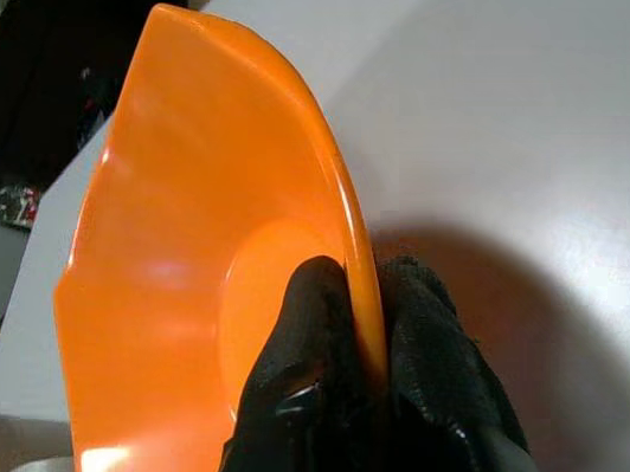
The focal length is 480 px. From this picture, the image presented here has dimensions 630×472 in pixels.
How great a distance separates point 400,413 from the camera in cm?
6.1

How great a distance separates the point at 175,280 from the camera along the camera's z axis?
19.9 centimetres

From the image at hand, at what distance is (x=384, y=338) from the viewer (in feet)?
0.228

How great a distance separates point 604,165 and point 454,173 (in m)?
0.051

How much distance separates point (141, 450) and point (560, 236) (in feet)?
0.560

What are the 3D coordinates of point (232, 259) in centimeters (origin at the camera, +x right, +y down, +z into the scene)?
(-3.2, 0.9, 19.0)

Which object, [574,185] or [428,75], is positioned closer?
[574,185]

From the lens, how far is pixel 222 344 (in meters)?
0.197

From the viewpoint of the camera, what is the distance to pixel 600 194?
135mm

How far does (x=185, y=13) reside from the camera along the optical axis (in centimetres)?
11.8

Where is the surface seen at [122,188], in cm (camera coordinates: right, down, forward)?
(-7.4, -1.8, 18.6)

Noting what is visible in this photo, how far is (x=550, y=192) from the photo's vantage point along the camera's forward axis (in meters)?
0.146

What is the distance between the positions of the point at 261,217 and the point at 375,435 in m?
0.114

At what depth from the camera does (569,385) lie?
124 millimetres

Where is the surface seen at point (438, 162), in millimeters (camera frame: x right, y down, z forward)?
(47, -28, 184)

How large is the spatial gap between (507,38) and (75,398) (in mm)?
219

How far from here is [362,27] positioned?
253 millimetres

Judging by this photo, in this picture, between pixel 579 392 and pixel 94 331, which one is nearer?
pixel 579 392

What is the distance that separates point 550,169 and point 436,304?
0.099 meters

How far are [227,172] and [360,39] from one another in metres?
0.130
